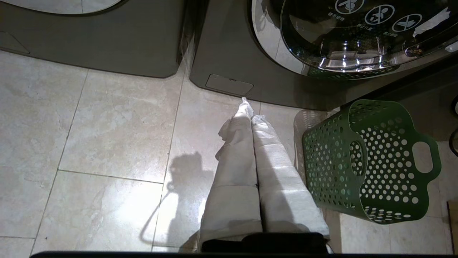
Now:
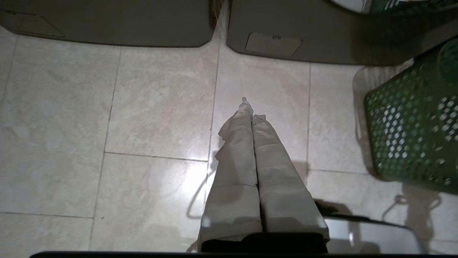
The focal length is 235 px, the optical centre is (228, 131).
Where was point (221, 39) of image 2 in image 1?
[185, 74]
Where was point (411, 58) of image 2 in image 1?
[338, 107]
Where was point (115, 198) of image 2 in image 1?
[63, 217]
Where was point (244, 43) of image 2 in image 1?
[205, 80]
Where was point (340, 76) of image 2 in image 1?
[284, 115]
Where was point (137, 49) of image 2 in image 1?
[104, 73]
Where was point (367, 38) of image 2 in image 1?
[304, 89]
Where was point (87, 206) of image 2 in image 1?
[30, 226]
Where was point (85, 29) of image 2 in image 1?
[54, 50]
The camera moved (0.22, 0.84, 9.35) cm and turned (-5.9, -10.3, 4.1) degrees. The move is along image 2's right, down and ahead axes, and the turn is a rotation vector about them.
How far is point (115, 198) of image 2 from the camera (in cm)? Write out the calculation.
Same point in image 1: (63, 217)
Lens distortion: small
Without the rotation = (63, 217) rotated by (5.9, 10.3, -4.1) degrees = (128, 192)
Shift in x = 128 - 115 = 13 px
Pixels from centre = 128 - 228 = -100 px
Depth = (focal length * move right - pixels from centre * move ahead) / shift = (235 * 0.22 - (-100) * 9.35) / 13 = (51.7 - (-935)) / 13 = 986.7 / 13 = 75.9 cm
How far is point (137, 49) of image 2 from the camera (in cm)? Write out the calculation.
Same point in image 1: (104, 73)
Lens distortion: small
Without the rotation = (104, 73) rotated by (5.9, 10.3, -4.1) degrees = (147, 59)
Shift in x = 147 - 137 = 10 px
Pixels from centre = 147 - 228 = -81 px
Depth = (focal length * move right - pixels from centre * move ahead) / shift = (235 * 0.22 - (-81) * 9.35) / 10 = (51.7 - (-757.35)) / 10 = 809.05 / 10 = 80.9 cm
